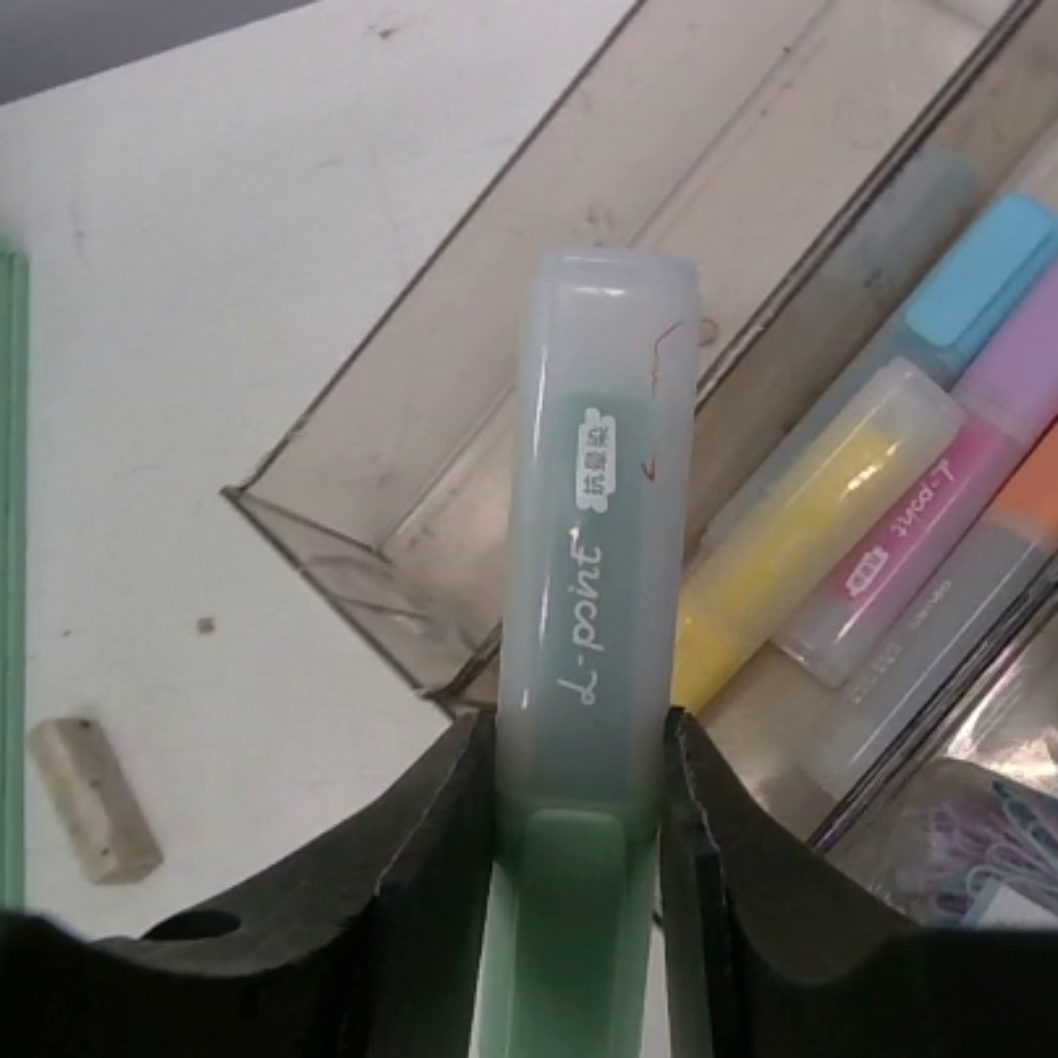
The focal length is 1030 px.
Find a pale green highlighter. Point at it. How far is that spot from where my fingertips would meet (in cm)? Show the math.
Where the fingertips would meet: at (580, 742), depth ≈ 14.9 cm
Pale green highlighter: at (585, 483), depth ≈ 12.9 cm
Ahead = object depth - fingertip depth = 12.9 - 14.9 = -2.0 cm
Right of the fingertips ≈ 0.1 cm
Down from the fingertips ≈ -3.5 cm
Total distance = √(ahead² + right² + down²) = √((-2.0)² + 0.1² + (-3.5)²) = 4.0 cm
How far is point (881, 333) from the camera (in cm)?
25.7
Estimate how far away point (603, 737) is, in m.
0.133
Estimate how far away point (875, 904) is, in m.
0.083
